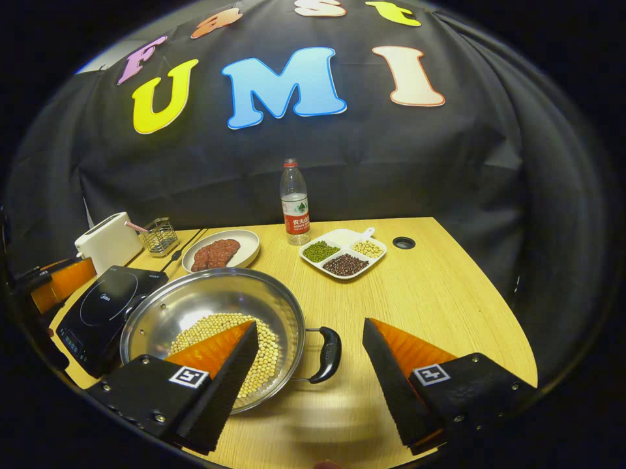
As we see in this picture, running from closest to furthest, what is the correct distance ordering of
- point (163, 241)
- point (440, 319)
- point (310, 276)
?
point (440, 319) < point (310, 276) < point (163, 241)

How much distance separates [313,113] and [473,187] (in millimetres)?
523

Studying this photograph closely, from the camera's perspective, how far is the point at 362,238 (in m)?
0.48

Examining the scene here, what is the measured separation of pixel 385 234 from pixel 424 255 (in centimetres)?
13.0

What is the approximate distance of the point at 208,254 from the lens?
0.47 metres

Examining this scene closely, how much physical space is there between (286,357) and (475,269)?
0.41m

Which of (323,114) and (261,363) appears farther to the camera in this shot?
(323,114)

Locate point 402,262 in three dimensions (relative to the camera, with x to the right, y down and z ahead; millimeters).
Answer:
(184, 65, 400)

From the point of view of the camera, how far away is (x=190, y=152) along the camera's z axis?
1.787 ft

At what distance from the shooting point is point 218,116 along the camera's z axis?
19.21 inches

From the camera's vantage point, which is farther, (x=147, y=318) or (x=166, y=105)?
(x=166, y=105)

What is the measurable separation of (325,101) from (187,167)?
0.49m

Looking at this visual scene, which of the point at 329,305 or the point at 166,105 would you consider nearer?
the point at 329,305

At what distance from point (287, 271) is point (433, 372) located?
1.274 ft

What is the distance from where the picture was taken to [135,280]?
1.085ft

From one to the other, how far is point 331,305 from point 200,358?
0.886ft

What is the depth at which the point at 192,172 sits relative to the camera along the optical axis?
58.0 cm

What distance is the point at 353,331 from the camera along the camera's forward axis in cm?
27.3

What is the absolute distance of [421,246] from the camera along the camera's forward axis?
1.449ft

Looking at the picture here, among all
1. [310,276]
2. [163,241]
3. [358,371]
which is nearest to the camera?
[358,371]

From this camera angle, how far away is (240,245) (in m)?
0.54

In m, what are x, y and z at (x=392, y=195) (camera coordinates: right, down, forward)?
(0.230, -0.127, 0.563)

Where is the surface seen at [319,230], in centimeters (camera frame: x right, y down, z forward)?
(1.9, -1.3, 57.7)
